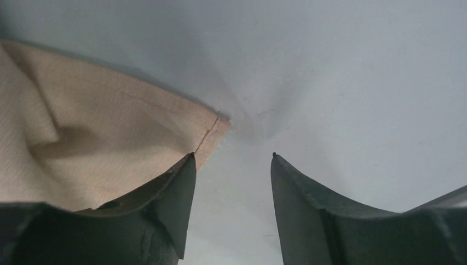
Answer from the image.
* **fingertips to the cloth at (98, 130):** 8.0 centimetres.
